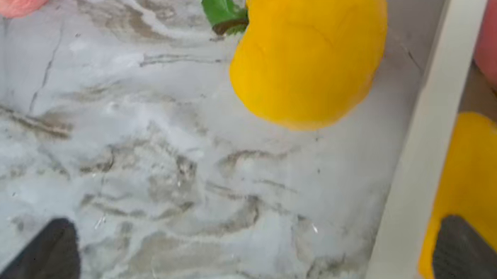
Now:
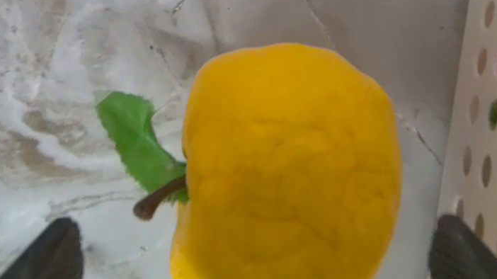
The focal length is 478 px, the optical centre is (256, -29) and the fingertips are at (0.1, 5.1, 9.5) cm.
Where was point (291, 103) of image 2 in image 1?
out of view
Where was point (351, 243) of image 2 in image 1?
[346, 53]
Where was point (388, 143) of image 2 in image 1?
[377, 7]
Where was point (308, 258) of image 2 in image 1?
[319, 53]
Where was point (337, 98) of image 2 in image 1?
out of view
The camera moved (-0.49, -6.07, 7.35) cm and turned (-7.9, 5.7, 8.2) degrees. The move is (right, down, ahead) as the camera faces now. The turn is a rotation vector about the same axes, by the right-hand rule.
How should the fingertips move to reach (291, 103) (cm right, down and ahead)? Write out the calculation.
Same point in image 1: out of view, so can't triangulate
Depth by eye ≈ 11.9 cm
Right of the camera ≈ 0.9 cm
Down from the camera ≈ 3.1 cm
From the fingertips = (right, down, depth) − fingertips = (0.9, 3.1, 11.9) − (0.1, 5.1, 9.5) = (0.8, -2.0, 2.4) cm
Would closing now pinch that exact spot? no
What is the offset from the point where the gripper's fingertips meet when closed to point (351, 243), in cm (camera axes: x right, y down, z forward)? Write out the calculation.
Same point in image 1: (346, 53)
Lens distortion: small
Corrected for the turn = (346, 53) rotated by (7.9, -5.7, -8.2) degrees = (303, -24)
Parallax in y = -24 − 243 = -267 px
Pixels from centre = -24 − (-29) = 5 px
Depth = (focal length × move down − pixels from centre × move ahead) / parallax = (478 × (-6.07) − 5 × 7.35) / (-267) = (-2901.46 − 36.75) / (-267) = -2938.21 / (-267) = 11.0 cm
Right of the camera ≈ 2.2 cm
Down from the camera ≈ 5.9 cm
From the fingertips = (right, down, depth) − fingertips = (2.2, 5.9, 11.0) − (0.1, 5.1, 9.5) = (2.1, 0.8, 1.5) cm
Would closing now pinch that exact spot? maybe
